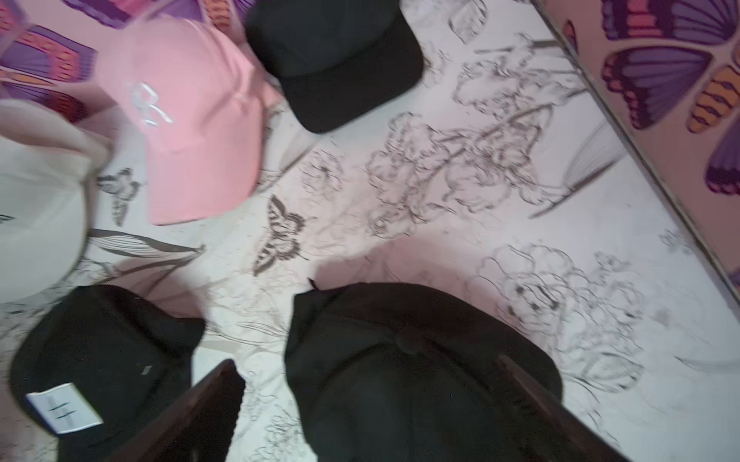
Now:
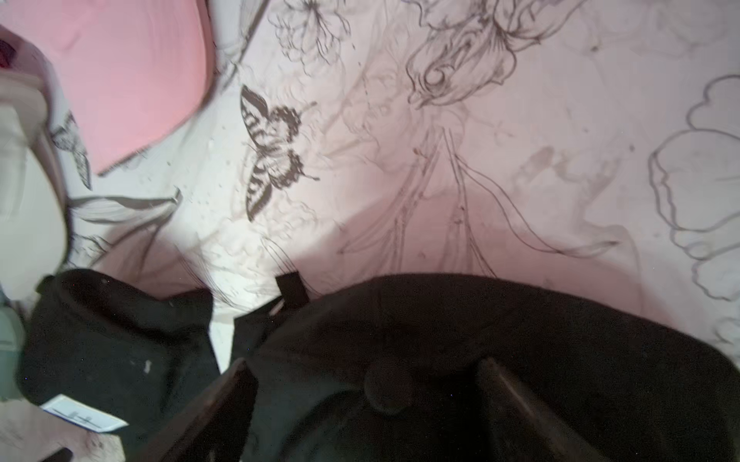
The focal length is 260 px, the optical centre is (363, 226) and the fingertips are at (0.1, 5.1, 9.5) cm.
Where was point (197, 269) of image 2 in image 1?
[200, 303]
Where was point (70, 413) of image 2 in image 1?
[60, 404]
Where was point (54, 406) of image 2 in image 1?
[52, 394]
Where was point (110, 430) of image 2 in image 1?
[77, 430]
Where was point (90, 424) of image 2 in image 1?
[64, 420]
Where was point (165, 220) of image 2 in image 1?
[183, 263]
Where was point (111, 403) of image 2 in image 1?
[101, 399]
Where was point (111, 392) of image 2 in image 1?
[109, 388]
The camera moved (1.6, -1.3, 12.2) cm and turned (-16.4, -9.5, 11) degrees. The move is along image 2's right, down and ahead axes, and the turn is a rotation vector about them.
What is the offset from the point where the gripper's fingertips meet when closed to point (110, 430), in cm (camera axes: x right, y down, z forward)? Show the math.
Match in image 1: (77, 430)
Lens distortion: small
Without the rotation = (77, 430) rotated by (16.4, 9.5, -11) degrees = (217, 345)
Parallax in x = 217 - 110 = 107 px
Pixels from centre = 217 - 363 = -146 px
Depth = (focal length · move right - pixels from centre · move ahead) / parallax = (260 · 1.6 - (-146) · 12.2) / 107 = (416 - (-1781.2)) / 107 = 2197.2 / 107 = 20.5 cm
Right of the camera ≈ -20.0 cm
Down from the camera ≈ 15.0 cm
Offset = (right, down, depth) - fingertips = (-20.0, 15.0, 20.5) - (0.1, 5.1, 9.5) = (-20.1, 9.9, 11.0) cm
Would closing now pinch that exact spot? no
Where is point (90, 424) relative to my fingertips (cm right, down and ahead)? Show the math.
Match in image 1: (64, 420)
Lens distortion: small
Without the rotation = (64, 420) rotated by (16.4, 9.5, -11) degrees = (206, 340)
Parallax in x = 206 - 90 = 116 px
Pixels from centre = 206 - 363 = -157 px
Depth = (focal length · move right - pixels from centre · move ahead) / parallax = (260 · 1.6 - (-157) · 12.2) / 116 = (416 - (-1915.4)) / 116 = 2331.4 / 116 = 20.1 cm
Right of the camera ≈ -21.1 cm
Down from the camera ≈ 14.3 cm
Offset = (right, down, depth) - fingertips = (-21.1, 14.3, 20.1) - (0.1, 5.1, 9.5) = (-21.2, 9.2, 10.6) cm
Would closing now pinch that exact spot? no
